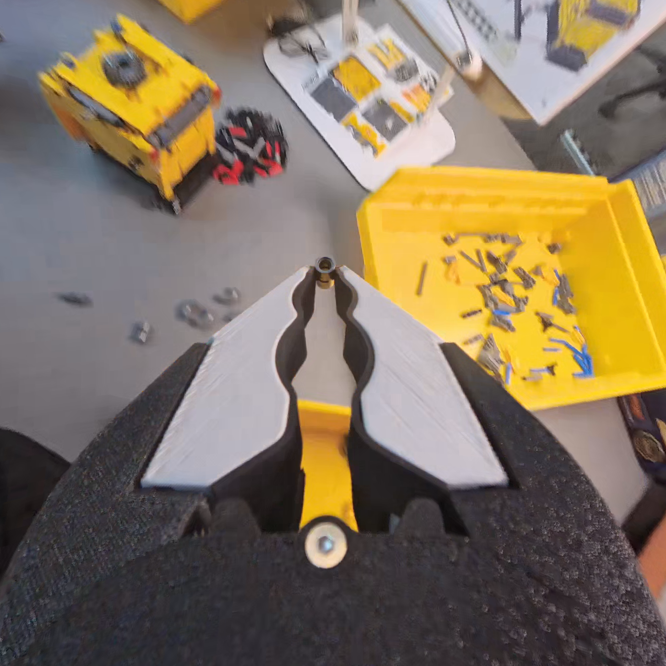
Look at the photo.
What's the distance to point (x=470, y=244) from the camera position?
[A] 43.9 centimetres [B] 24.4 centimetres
[A] 43.9 centimetres

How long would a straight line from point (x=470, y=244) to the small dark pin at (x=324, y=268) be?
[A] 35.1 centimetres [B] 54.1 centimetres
[A] 35.1 centimetres

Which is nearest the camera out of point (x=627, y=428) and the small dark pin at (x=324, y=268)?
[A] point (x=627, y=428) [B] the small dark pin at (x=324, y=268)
[B] the small dark pin at (x=324, y=268)

